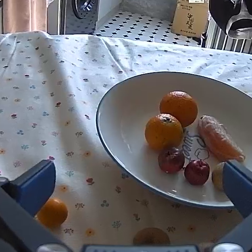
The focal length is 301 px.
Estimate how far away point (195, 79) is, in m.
0.38
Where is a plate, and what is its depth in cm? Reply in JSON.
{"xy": [127, 106], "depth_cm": 33.7}
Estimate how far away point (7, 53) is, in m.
0.44
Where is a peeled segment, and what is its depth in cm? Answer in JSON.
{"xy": [220, 139], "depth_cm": 30.6}
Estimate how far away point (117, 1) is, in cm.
268.1
